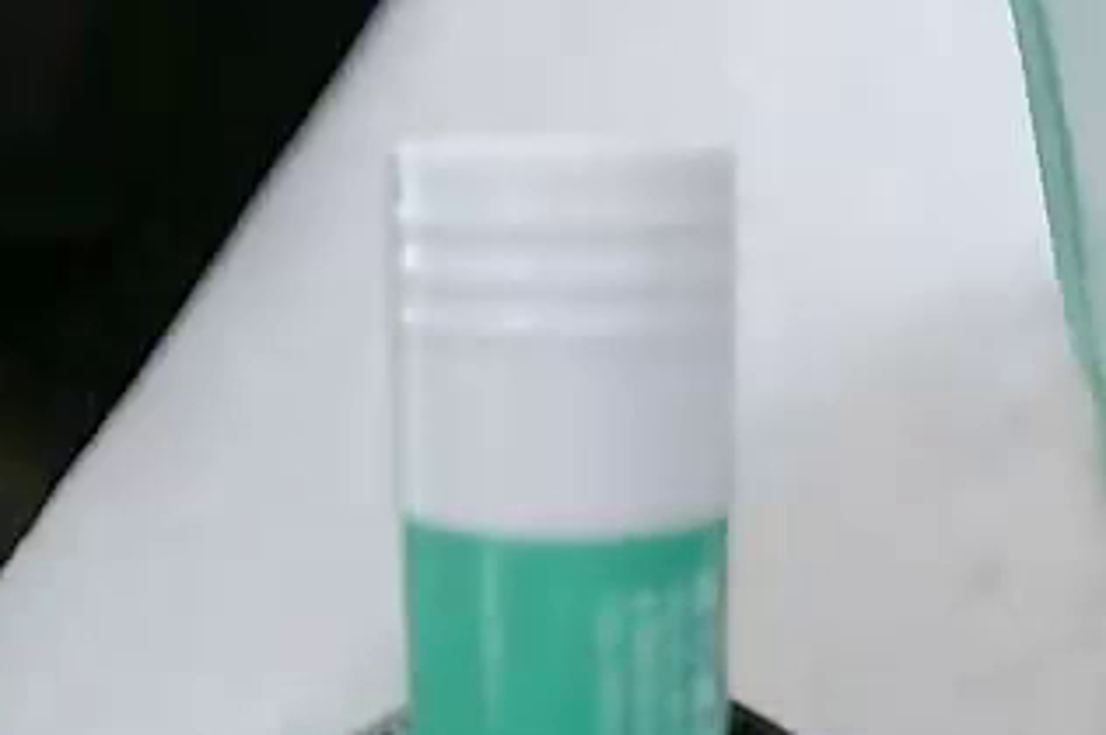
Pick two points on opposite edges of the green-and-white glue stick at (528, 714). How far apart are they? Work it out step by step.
Real size ~ 2.1 cm
Opposite edges: (411, 714), (726, 714)
Size in pixels = 726 - 411 = 315 px
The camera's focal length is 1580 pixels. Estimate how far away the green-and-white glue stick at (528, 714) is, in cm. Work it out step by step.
Depth = focal length * real size / size in pixels = 1580 * 2.1 / 315 = 10.5 cm
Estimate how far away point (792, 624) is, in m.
0.37
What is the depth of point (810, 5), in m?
0.41
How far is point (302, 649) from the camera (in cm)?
44.3
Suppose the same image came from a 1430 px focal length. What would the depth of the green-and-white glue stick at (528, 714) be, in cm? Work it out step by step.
Depth = focal length * real size / size in pixels = 1430 * 2.1 / 315 = 9.5 cm
